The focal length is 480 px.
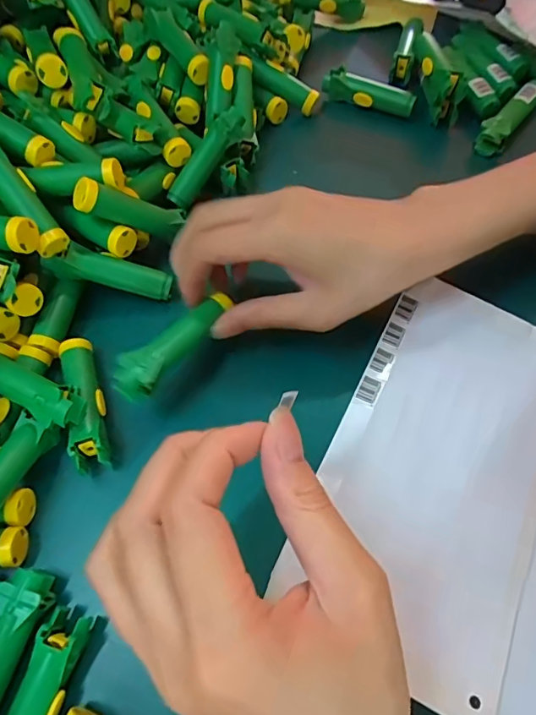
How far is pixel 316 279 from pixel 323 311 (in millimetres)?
18

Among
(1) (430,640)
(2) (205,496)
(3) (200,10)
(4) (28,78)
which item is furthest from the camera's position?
(3) (200,10)

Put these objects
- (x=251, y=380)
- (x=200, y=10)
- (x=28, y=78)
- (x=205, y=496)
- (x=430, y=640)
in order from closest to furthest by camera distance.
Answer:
(x=205, y=496), (x=430, y=640), (x=251, y=380), (x=28, y=78), (x=200, y=10)

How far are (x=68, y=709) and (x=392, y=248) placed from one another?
26.3cm

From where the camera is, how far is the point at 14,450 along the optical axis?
254mm

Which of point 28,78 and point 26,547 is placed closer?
point 26,547

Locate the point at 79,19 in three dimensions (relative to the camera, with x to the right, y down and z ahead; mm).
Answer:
(-141, -253, 357)

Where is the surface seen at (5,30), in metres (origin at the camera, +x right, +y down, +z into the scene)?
(-0.199, -0.247, 0.362)

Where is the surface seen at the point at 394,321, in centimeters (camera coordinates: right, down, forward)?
(7.7, -2.2, 28.9)

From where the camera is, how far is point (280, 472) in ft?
0.542

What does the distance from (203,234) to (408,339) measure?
0.437 ft

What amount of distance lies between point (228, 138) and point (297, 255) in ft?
0.490

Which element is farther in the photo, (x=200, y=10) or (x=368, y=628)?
(x=200, y=10)

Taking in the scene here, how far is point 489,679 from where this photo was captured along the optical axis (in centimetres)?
21.6

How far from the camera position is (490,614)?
0.759 feet

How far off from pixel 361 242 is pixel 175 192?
159 millimetres

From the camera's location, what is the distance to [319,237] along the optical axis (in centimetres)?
23.8

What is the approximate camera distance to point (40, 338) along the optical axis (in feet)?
0.947

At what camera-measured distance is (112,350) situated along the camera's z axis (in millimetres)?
306

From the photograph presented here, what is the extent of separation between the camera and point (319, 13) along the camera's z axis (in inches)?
17.77

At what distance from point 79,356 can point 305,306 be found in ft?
0.455

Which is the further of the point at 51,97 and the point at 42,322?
the point at 51,97

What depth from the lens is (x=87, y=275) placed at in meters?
0.299
